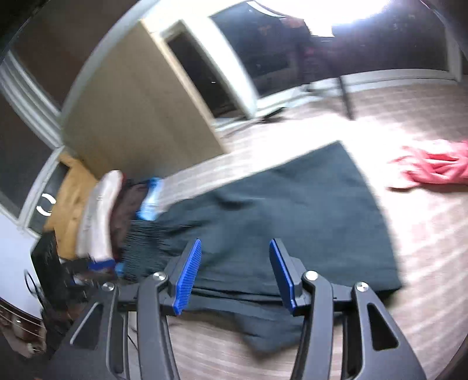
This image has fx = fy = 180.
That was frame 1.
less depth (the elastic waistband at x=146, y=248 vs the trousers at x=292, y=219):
The trousers
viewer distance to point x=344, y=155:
23.6 centimetres
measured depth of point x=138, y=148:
44.3 centimetres
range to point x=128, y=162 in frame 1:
48.3 centimetres
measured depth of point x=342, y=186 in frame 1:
21.5 centimetres
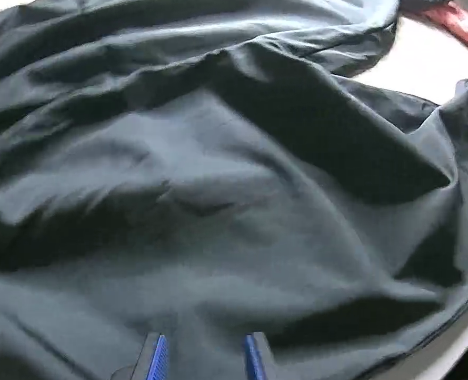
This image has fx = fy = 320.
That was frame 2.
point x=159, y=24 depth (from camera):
25.3 centimetres
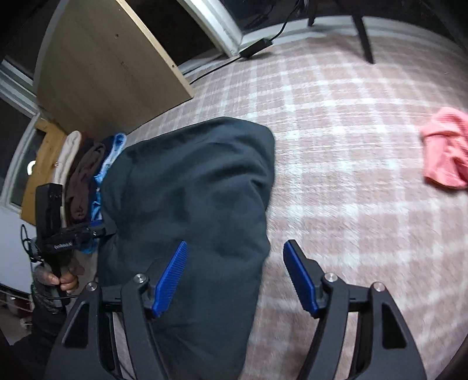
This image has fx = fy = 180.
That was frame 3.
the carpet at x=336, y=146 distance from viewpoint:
13.6 centimetres
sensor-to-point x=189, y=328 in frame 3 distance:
13.0 centimetres
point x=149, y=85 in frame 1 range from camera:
31.5 centimetres
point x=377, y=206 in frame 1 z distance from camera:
17.5 centimetres
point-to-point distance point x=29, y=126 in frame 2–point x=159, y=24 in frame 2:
13.9 centimetres
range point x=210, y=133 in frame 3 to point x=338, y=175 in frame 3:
14.3 centimetres
